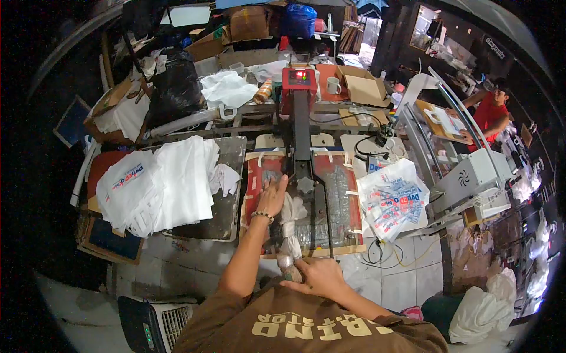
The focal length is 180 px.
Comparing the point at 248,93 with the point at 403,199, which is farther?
the point at 248,93

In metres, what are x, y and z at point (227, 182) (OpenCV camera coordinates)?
(-0.290, 0.025, 0.771)

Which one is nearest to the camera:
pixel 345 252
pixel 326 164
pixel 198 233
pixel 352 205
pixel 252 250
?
pixel 252 250

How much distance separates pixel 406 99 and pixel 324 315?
142.6 centimetres

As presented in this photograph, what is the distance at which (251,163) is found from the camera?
0.657 m

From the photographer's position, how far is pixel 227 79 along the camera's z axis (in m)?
1.096

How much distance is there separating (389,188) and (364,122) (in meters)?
0.428

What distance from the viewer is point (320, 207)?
0.570m

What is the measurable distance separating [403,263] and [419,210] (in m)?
0.875

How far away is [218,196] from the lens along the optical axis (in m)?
0.761

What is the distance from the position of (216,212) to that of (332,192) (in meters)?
0.498

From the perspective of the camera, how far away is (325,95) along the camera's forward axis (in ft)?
3.537

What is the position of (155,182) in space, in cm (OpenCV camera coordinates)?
(-60.0, 2.2, 62.4)

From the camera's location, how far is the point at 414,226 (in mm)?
678

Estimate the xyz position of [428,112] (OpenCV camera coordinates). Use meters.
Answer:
(1.056, -0.508, 1.059)

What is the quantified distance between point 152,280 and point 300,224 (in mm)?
1651

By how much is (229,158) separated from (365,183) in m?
0.656

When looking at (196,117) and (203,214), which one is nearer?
(203,214)

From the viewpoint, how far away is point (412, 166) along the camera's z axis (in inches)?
31.66

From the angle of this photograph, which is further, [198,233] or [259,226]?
[198,233]

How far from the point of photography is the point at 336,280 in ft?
1.160

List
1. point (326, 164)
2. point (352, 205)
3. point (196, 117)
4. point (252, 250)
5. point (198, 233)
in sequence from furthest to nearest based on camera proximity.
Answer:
point (196, 117)
point (198, 233)
point (326, 164)
point (352, 205)
point (252, 250)

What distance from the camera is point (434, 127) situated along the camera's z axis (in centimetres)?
100.2
